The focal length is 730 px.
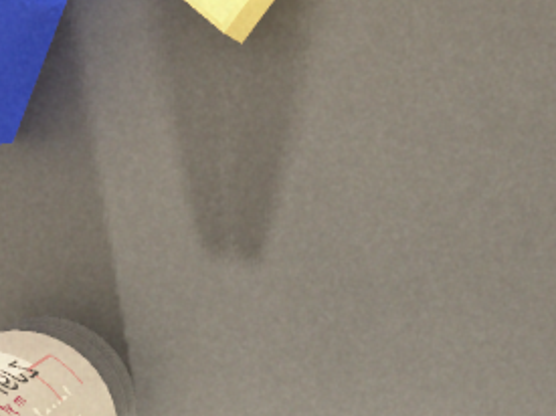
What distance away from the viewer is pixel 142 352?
0.645 ft

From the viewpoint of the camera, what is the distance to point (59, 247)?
0.197 metres

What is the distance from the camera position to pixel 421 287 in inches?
7.23

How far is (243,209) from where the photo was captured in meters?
0.188

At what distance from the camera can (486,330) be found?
0.598 feet

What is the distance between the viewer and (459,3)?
0.175 metres

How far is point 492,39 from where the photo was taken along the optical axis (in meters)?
0.175

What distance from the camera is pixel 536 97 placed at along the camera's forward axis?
0.175 meters

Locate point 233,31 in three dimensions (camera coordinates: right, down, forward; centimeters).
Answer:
(-1.0, -4.0, 16.8)

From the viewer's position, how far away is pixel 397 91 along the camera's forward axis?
179 millimetres
